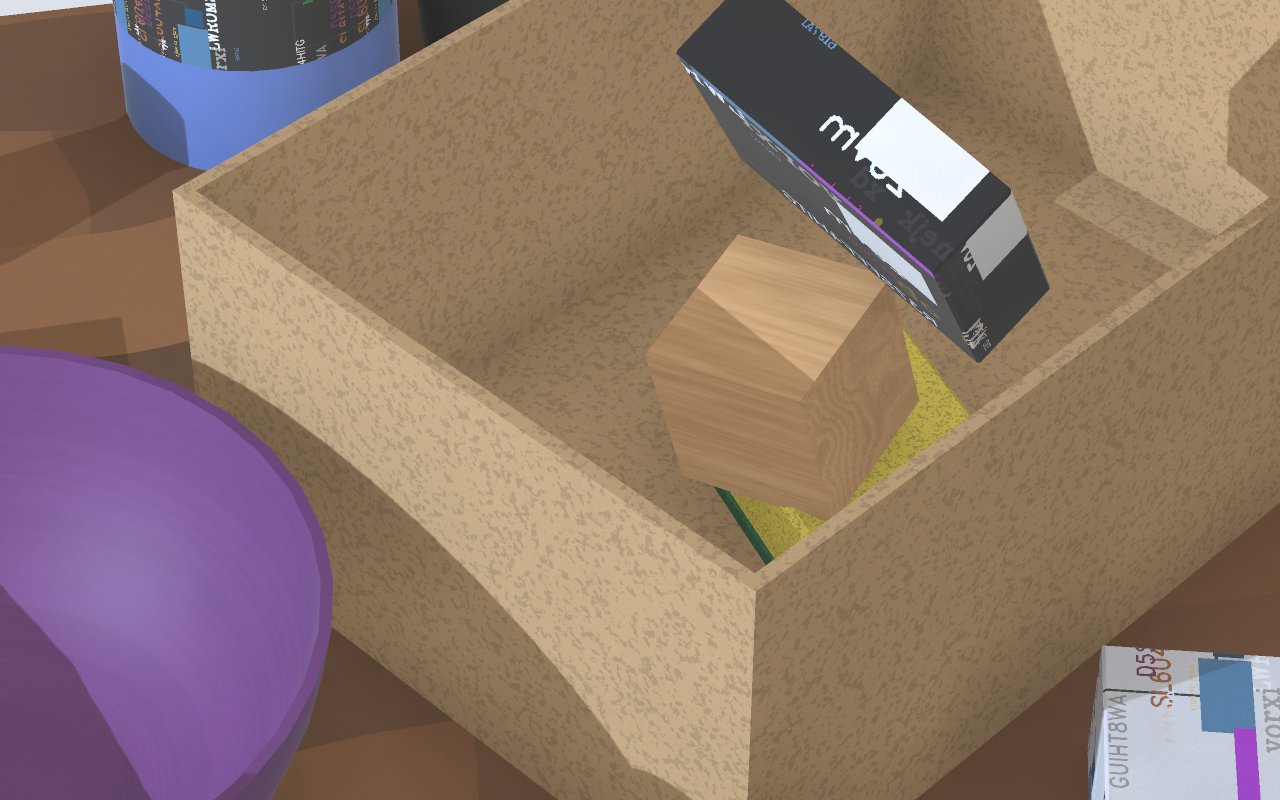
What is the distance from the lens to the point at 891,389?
873 mm

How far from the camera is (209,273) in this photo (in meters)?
0.837

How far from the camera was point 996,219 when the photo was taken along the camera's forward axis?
780 millimetres

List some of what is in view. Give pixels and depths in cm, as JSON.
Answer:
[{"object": "box", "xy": [868, 170], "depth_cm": 78.5}]

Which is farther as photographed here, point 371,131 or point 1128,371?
point 371,131

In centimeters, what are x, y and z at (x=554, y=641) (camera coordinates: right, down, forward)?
(-2.1, 5.8, 80.0)

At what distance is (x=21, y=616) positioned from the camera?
0.866 m

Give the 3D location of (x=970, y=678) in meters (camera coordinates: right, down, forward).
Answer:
(0.083, 0.070, 0.828)

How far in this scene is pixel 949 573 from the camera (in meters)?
0.791

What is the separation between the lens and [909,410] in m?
0.885

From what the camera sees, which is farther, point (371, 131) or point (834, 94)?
point (371, 131)

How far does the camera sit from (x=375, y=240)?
0.893 meters

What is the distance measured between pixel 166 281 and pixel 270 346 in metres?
0.167

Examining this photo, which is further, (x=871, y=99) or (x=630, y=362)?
(x=630, y=362)

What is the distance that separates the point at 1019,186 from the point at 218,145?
0.247 meters

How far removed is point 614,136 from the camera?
3.118 feet

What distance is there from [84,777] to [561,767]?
0.397 feet

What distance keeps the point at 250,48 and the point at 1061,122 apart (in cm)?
25.1
